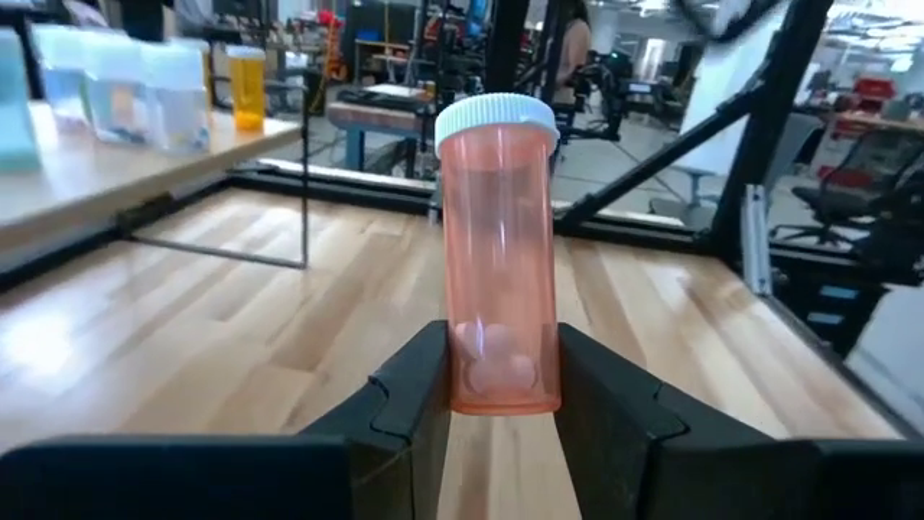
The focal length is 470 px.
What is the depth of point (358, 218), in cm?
64.0
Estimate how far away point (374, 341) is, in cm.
38.5
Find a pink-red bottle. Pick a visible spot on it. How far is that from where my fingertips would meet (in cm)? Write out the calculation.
Where the fingertips would meet: pixel (508, 345), depth ~ 11.0 cm
Pink-red bottle: pixel (497, 247), depth ~ 9.5 cm
Forward = object depth - fingertip depth = 9.5 - 11.0 = -1.5 cm
Right of the fingertips ~ -0.4 cm
Down from the fingertips ~ -2.2 cm
Total distance = sqrt(forward**2 + right**2 + down**2) = sqrt((-1.5)**2 + (-0.4)**2 + (-2.2)**2) = 2.7 cm
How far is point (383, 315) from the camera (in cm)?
42.4
